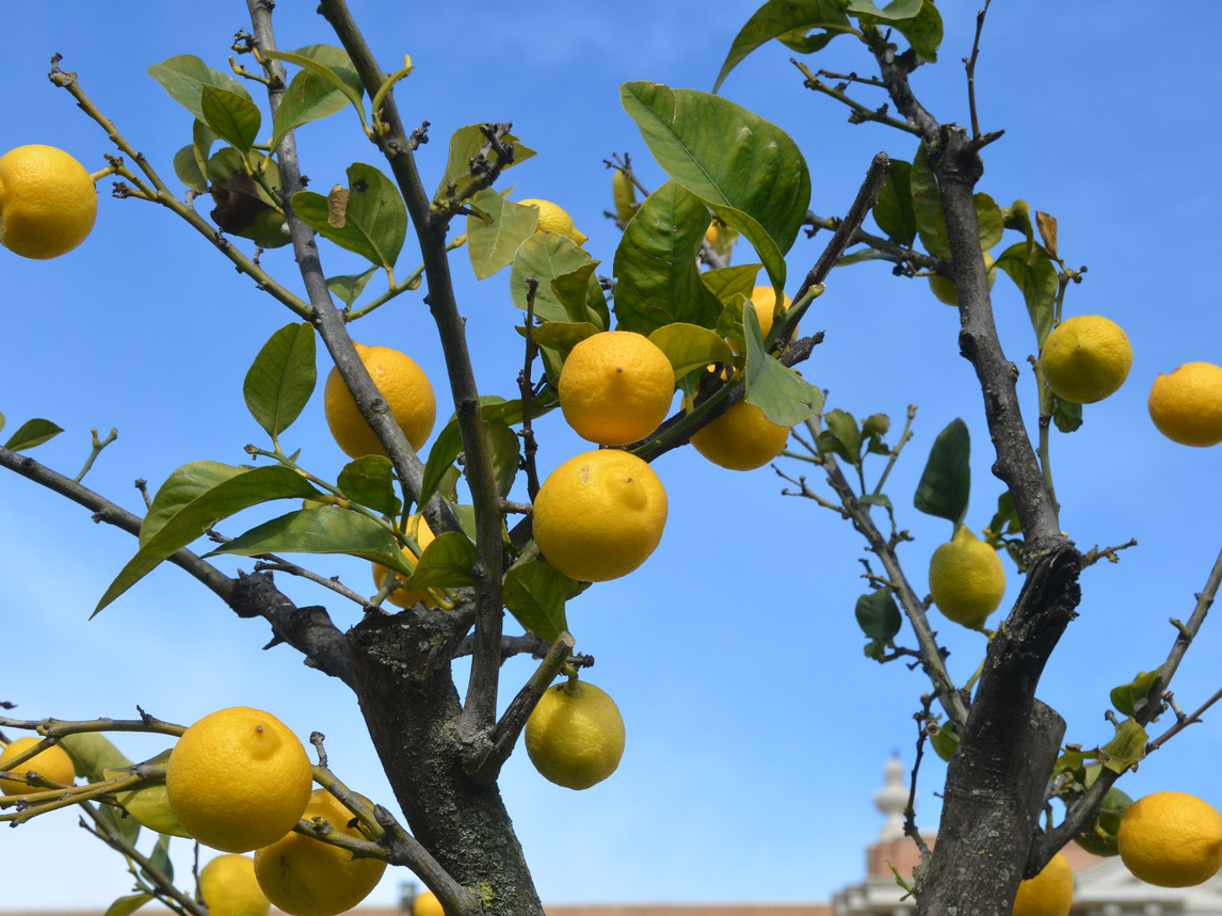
[INFO] the yellow lemon near (x=238, y=778) aperture needed: 65 mm
